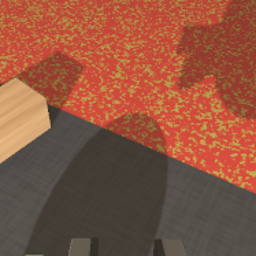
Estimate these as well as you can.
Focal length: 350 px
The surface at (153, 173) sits 245 mm from the camera.
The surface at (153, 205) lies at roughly 226 mm from the camera.
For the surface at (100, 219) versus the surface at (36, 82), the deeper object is the surface at (36, 82).
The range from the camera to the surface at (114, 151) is 257 mm.
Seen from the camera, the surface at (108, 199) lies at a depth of 228 mm.
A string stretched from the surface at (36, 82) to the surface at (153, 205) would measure 155 mm.
